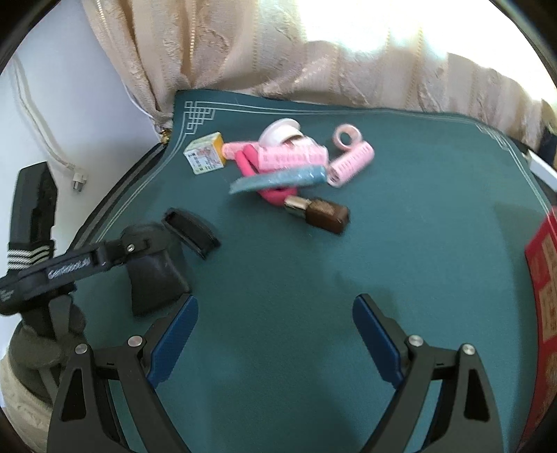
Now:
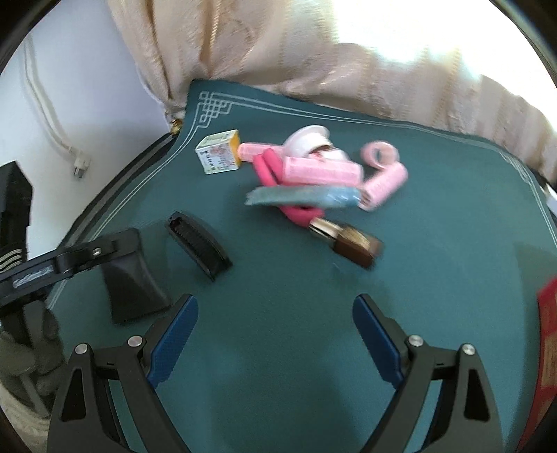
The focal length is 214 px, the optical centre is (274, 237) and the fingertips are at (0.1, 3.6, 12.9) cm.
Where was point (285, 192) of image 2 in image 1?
[261, 178]
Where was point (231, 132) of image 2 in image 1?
[214, 134]
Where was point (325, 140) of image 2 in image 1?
[296, 130]
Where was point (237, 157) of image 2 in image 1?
[222, 156]
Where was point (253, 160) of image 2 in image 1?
[235, 157]
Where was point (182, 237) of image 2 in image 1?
[177, 228]
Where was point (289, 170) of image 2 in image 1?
[262, 159]
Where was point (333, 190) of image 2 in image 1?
[302, 171]
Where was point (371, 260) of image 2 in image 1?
[340, 225]
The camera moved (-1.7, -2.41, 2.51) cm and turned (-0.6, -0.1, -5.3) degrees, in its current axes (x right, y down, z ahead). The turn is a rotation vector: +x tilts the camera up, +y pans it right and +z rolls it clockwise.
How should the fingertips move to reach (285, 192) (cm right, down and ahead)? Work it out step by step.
In image 1: (261, 178)
Lens distortion: small
Without the rotation = (261, 178) rotated by (0.6, 0.1, 5.3) degrees = (267, 175)
Parallax in x = 267 - 285 = -18 px
Pixels from centre = 267 - 274 = -7 px
Depth = (focal length * move right - pixels from centre * move ahead) / parallax = (214 * (-1.7) - (-7) * 2.51) / (-18) = (-363.8 - (-17.57)) / (-18) = -346.23 / (-18) = 19.2 cm
Right of the camera ~ 1.0 cm
Down from the camera ~ -4.2 cm
Offset = (right, down, depth) - fingertips = (1.0, -4.2, 19.2) - (0.1, 3.6, 12.9) = (0.9, -7.8, 6.3) cm
If I closed now, would that point be between the fingertips? no
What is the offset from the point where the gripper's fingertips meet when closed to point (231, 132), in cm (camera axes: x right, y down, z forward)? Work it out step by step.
In image 1: (214, 134)
Lens distortion: too large to triangulate
Depth ~ 27.4 cm
Right of the camera ~ -6.1 cm
Down from the camera ~ -15.0 cm
Offset = (right, down, depth) - fingertips = (-6.1, -15.0, 27.4) - (0.1, 3.6, 12.9) = (-6.2, -18.6, 14.5) cm
If I closed now, would that point be between the fingertips? no
